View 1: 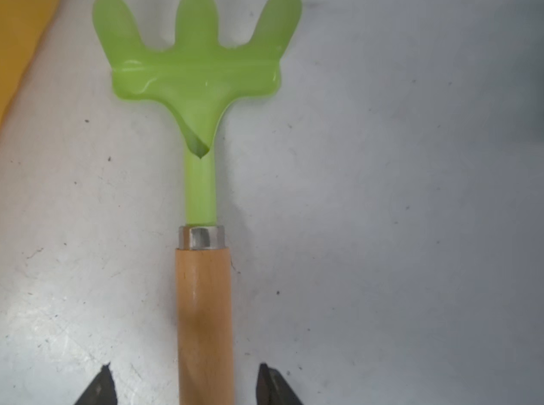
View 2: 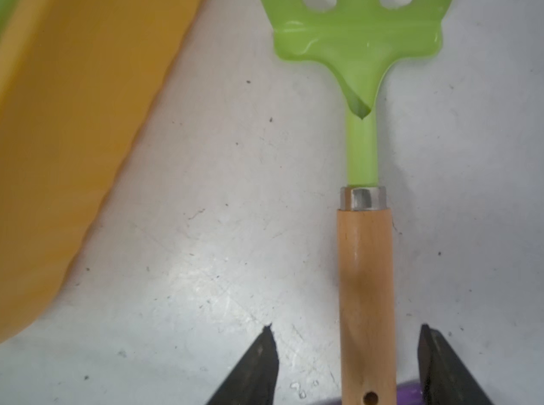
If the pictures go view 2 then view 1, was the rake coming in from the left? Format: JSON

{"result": "no"}

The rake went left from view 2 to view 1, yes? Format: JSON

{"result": "yes"}

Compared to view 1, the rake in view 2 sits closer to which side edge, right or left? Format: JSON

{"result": "right"}

